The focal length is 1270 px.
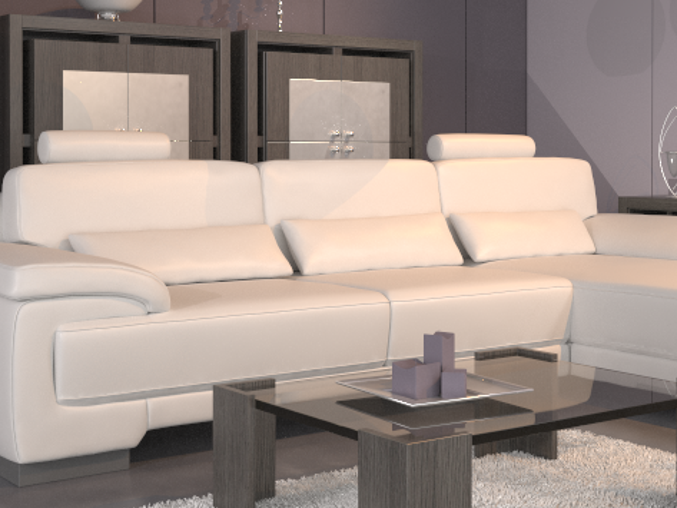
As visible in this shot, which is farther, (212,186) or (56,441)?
(212,186)

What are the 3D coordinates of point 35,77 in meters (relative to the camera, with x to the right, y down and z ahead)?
(-1.30, -0.76, 5.46)

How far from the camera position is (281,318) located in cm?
339

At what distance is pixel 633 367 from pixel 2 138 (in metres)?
3.00

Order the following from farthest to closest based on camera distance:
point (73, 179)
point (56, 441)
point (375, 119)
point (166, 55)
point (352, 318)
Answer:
1. point (375, 119)
2. point (166, 55)
3. point (73, 179)
4. point (352, 318)
5. point (56, 441)

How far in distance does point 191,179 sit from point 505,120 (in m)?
3.89

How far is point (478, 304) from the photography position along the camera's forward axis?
3771 millimetres

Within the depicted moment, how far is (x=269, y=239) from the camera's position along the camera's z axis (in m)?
4.00

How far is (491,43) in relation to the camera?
744 cm

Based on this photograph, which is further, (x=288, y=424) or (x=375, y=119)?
(x=375, y=119)

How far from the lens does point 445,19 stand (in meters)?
7.23

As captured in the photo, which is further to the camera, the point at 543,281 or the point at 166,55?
the point at 166,55

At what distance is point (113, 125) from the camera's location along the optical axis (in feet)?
18.6

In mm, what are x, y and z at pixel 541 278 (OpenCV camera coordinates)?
(638, 76, 3971)

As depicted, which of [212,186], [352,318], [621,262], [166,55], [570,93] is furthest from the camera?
[570,93]

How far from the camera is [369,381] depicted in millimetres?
2805

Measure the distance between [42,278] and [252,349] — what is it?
1.99 feet

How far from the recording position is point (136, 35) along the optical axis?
5745mm

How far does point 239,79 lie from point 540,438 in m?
3.31

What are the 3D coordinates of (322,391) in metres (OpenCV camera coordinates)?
(-0.03, 0.30, 2.80)

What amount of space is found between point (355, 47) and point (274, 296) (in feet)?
10.6

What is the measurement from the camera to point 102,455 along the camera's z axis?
319 centimetres

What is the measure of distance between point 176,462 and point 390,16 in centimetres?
421
